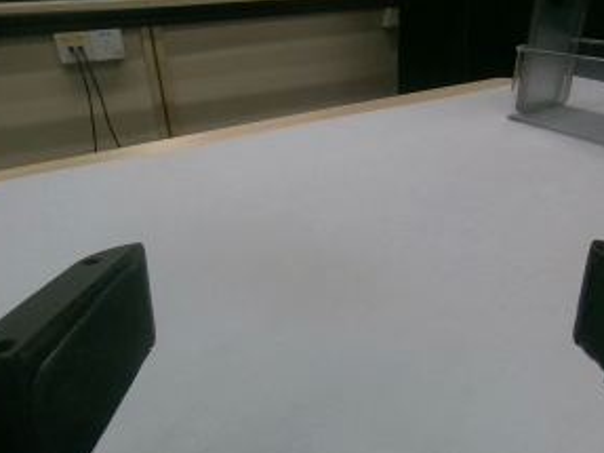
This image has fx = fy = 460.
Of pixel column 373, row 262 and pixel column 76, row 291, which sits deeper in the scene? Tell me briefly.
Pixel column 373, row 262 is the farther one.
From where this photo was taken, how far away is pixel column 363, row 57? Tell me briefly.
178.9 centimeters from the camera.
does pixel column 262, row 304 exceed 60 centimeters in distance from the camera
Nope
